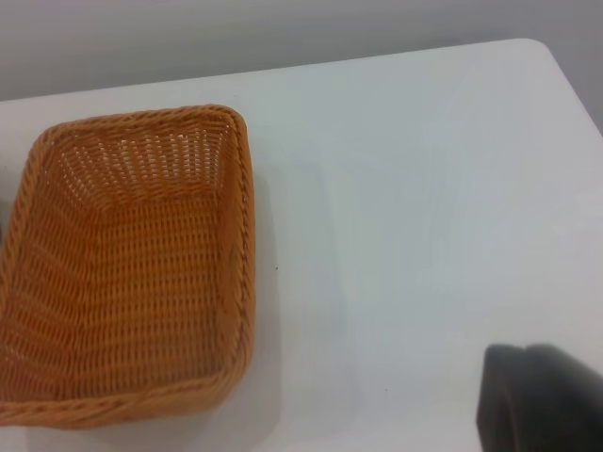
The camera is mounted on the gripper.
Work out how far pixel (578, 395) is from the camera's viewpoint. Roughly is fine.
about 112 millimetres
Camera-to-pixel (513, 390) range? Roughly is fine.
about 100 millimetres
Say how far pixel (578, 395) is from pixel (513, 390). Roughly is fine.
about 21 millimetres
